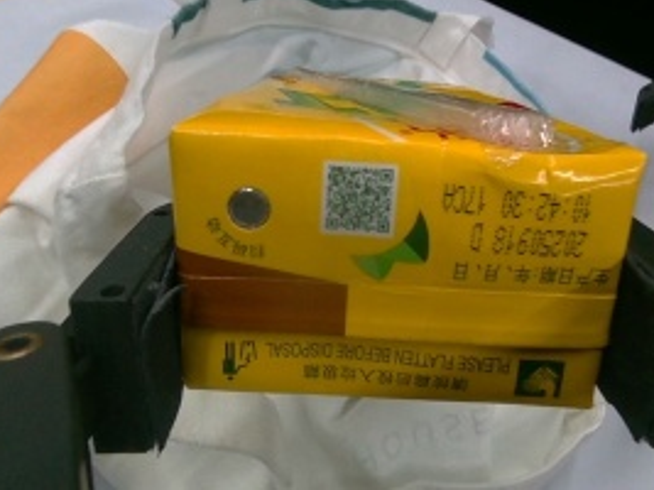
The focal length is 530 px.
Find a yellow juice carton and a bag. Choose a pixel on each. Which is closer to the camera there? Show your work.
Yellow juice carton: at (402, 214), depth ≈ 7.4 cm
Bag: at (55, 180), depth ≈ 19.3 cm
Depths: 7.4 < 19.3
Closer to the camera: yellow juice carton
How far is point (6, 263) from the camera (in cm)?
17.7
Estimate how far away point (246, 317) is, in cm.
8.0
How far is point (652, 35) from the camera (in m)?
0.67
